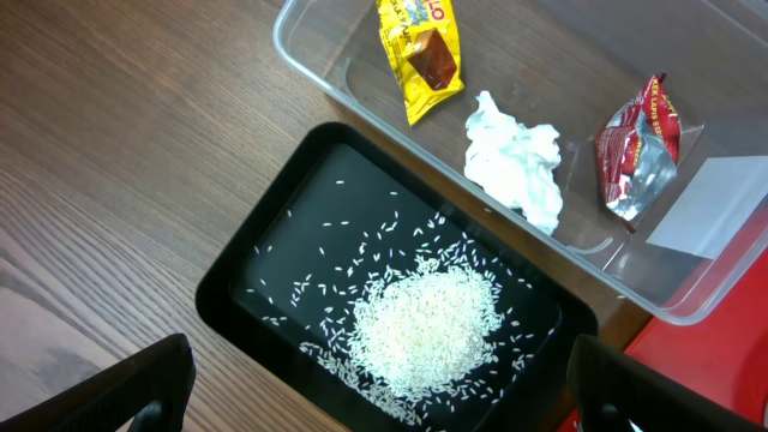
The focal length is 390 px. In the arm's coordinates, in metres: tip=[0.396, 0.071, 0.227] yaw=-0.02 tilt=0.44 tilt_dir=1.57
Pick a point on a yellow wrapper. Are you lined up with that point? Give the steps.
Yellow wrapper: at (412, 17)
Going straight down, the gripper lands at: (386, 252)
Offset right in the picture ≈ 0.018 m
Offset up in the picture ≈ 0.170 m
Picture right, in the arm's axes = (cos(yaw), sin(yaw)) = (cos(-0.02), sin(-0.02)) = (1.000, -0.020)
Picture up, in the arm's axes = (-sin(yaw), cos(yaw)) = (0.020, 1.000)
Move = offset right × picture right + offset up × picture up = 0.018 × (1.000, -0.020) + 0.170 × (0.020, 1.000) = (0.021, 0.170) m
Goal = tip + move = (0.396, 0.071) + (0.021, 0.170) = (0.417, 0.241) m
Distance to move = √(0.021² + 0.170²) = 0.171 m
Lined up (within 0.02 m)? 0.171 ≥ 0.02, so no
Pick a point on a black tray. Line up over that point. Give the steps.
Black tray: at (270, 258)
Going straight down, the gripper lands at: (386, 252)
Offset right in the picture ≈ -0.099 m
Offset up in the picture ≈ -0.006 m
Picture right, in the arm's axes = (cos(yaw), sin(yaw)) = (cos(-0.02), sin(-0.02)) = (1.000, -0.020)
Picture up, in the arm's axes = (-sin(yaw), cos(yaw)) = (0.020, 1.000)
Move = offset right × picture right + offset up × picture up = -0.099 × (1.000, -0.020) + (-0.006) × (0.020, 1.000) = (-0.099, -0.004) m
Goal = tip + move = (0.396, 0.071) + (-0.099, -0.004) = (0.297, 0.067) m
Distance to move = √((-0.099)² + (-0.004)²) = 0.099 m
Already lined up (within 0.02 m)? 0.099 ≥ 0.02, so no
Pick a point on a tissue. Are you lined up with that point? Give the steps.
Tissue: at (513, 151)
Going straight down, the gripper lands at: (386, 252)
Offset right in the picture ≈ 0.096 m
Offset up in the picture ≈ 0.081 m
Picture right, in the arm's axes = (cos(yaw), sin(yaw)) = (cos(-0.02), sin(-0.02)) = (1.000, -0.020)
Picture up, in the arm's axes = (-sin(yaw), cos(yaw)) = (0.020, 1.000)
Move = offset right × picture right + offset up × picture up = 0.096 × (1.000, -0.020) + 0.081 × (0.020, 1.000) = (0.098, 0.079) m
Goal = tip + move = (0.396, 0.071) + (0.098, 0.079) = (0.494, 0.150) m
Distance to move = √(0.098² + 0.079²) = 0.126 m
Lined up (within 0.02 m)? 0.126 ≥ 0.02, so no
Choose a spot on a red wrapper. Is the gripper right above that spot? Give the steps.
Red wrapper: at (639, 139)
Going straight down, the gripper lands at: (386, 252)
Offset right in the picture ≈ 0.181 m
Offset up in the picture ≈ 0.088 m
Picture right, in the arm's axes = (cos(yaw), sin(yaw)) = (cos(-0.02), sin(-0.02)) = (1.000, -0.020)
Picture up, in the arm's axes = (-sin(yaw), cos(yaw)) = (0.020, 1.000)
Move = offset right × picture right + offset up × picture up = 0.181 × (1.000, -0.020) + 0.088 × (0.020, 1.000) = (0.183, 0.084) m
Goal = tip + move = (0.396, 0.071) + (0.183, 0.084) = (0.579, 0.155) m
Distance to move = √(0.183² + 0.084²) = 0.201 m
Lined up (within 0.02 m)? 0.201 ≥ 0.02, so no
